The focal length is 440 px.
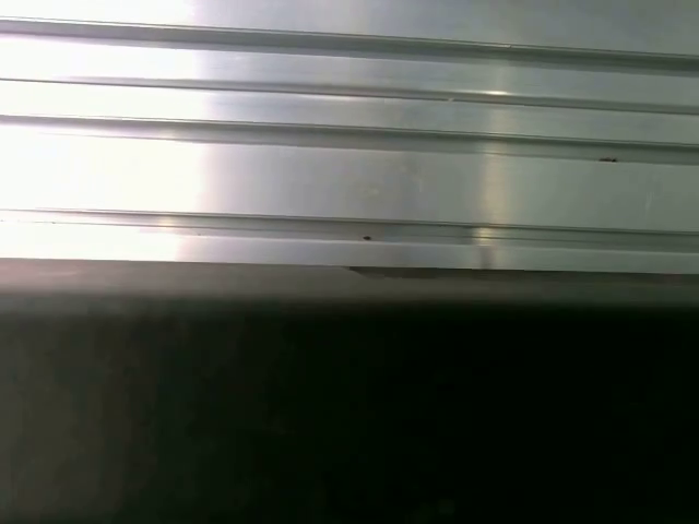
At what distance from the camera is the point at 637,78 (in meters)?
0.191

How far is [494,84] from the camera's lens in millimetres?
189

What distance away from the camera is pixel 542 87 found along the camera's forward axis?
19.0 centimetres

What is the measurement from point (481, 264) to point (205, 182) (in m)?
0.130

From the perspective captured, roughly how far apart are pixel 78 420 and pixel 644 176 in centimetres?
30.2

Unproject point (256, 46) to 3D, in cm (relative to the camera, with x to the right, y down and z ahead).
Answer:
(-3.9, -9.4, 18.3)

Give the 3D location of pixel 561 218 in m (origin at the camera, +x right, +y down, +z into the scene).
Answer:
(0.099, -0.022, 0.198)

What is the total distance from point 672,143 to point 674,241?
46mm

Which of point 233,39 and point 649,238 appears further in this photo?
point 649,238

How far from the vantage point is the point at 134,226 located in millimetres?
192

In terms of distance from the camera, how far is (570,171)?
19.7 cm

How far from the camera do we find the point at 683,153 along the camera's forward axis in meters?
0.198

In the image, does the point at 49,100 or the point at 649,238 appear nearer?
the point at 49,100

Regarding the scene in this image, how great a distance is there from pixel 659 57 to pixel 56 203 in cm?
27.3

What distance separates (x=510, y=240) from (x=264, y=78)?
132mm

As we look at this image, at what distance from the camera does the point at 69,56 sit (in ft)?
0.594

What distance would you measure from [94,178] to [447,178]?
155 mm

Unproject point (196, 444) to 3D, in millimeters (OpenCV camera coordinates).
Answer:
(-78, 92, 222)

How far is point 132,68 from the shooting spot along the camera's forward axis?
183 millimetres

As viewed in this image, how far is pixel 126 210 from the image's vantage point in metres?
0.188
